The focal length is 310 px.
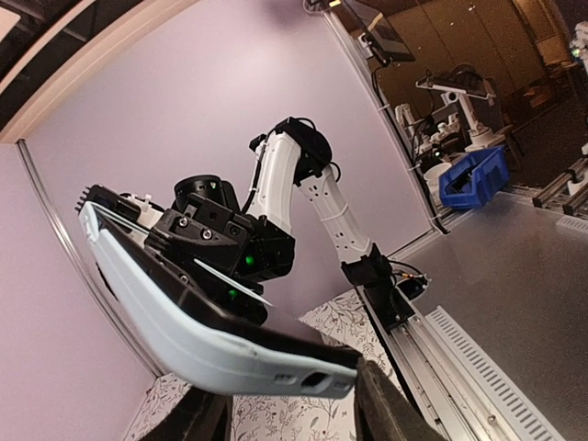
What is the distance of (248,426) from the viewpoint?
503 mm

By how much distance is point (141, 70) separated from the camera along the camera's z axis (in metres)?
0.763

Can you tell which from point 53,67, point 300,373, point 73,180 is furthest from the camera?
point 53,67

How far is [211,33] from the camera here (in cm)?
75.0

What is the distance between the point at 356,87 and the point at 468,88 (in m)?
0.299

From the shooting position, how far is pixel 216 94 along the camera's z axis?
78.2 centimetres

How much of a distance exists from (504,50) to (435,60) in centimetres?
127.1

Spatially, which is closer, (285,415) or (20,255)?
(285,415)

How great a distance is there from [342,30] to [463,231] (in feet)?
2.066

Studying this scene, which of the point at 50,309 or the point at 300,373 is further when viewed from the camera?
the point at 50,309

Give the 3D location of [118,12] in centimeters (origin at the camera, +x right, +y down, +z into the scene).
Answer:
(-139.3, -164.2, 189.0)

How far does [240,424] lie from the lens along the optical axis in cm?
51.6

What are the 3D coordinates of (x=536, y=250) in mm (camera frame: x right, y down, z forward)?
(498, 69, 500)

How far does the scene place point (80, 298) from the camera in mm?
806

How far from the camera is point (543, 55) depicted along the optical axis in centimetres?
328.2

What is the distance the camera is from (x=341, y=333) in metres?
0.662

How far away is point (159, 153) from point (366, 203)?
0.589 m

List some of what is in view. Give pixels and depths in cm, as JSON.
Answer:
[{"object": "blue bin", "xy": [473, 175], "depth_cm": 77.2}]
